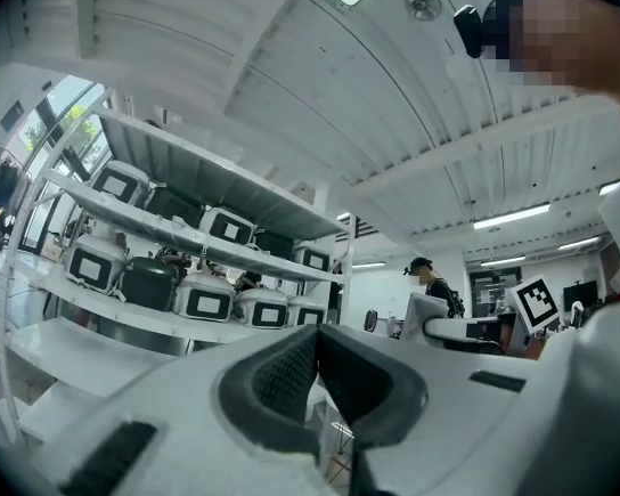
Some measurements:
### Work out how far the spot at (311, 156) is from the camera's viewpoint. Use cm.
About 204.5 centimetres from the camera.

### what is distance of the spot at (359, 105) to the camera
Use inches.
About 51.2 inches from the camera.

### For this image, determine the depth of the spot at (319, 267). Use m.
Close to 1.322 metres.

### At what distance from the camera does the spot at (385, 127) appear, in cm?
About 146.1 centimetres.

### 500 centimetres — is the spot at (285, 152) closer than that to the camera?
yes

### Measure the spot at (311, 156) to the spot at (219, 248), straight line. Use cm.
Looks like 179.0 centimetres.

